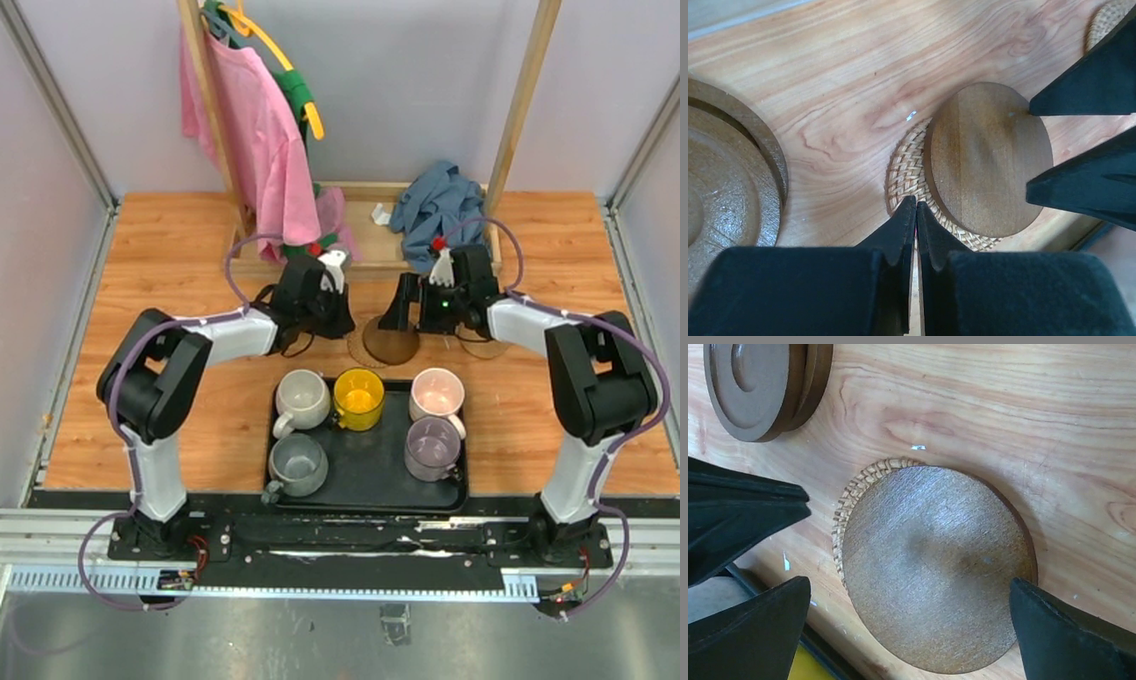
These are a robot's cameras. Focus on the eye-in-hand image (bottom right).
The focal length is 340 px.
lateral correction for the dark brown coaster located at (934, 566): 12 millimeters to the right
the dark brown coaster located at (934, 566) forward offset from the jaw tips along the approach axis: 20 millimeters
